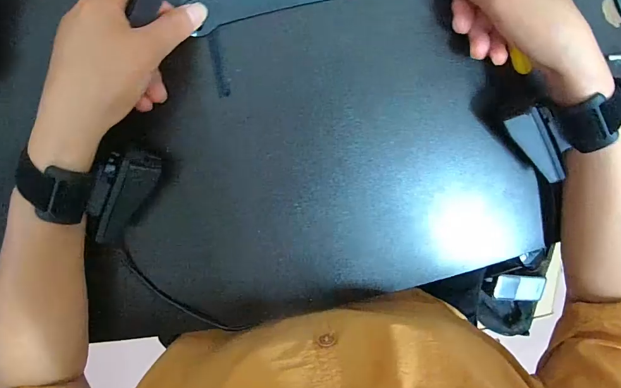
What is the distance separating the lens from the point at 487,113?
27.8cm

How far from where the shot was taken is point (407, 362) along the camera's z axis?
227mm

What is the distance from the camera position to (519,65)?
0.26 meters

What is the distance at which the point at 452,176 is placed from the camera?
284 mm

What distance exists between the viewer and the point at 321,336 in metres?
0.26

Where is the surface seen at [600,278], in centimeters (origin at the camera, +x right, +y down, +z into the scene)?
(24.4, 6.8, 25.2)

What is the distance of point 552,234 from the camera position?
0.954 ft

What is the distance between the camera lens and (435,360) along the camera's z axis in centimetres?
23.8

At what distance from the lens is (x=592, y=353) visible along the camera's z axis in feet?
0.73

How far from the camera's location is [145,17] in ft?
0.69

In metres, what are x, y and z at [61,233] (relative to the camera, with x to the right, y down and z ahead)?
(-0.165, 0.026, 0.219)

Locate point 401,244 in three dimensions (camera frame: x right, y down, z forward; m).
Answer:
(0.070, 0.038, 0.293)
